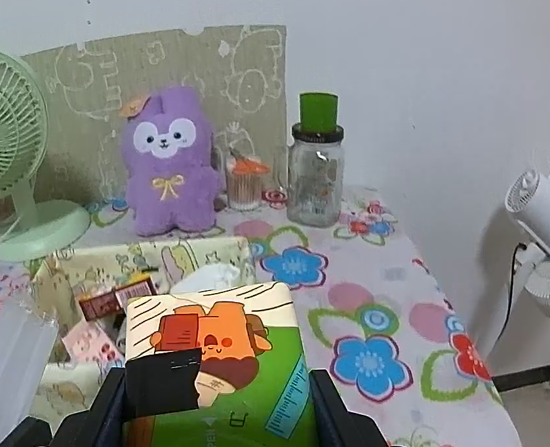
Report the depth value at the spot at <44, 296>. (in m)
about 0.32 metres
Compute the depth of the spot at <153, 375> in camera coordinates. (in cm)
about 10 centimetres
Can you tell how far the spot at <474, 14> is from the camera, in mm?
about 588 millimetres
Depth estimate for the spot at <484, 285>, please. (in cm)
about 88 centimetres
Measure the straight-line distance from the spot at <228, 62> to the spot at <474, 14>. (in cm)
about 45 centimetres
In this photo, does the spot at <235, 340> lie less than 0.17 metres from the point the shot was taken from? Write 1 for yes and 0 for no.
1
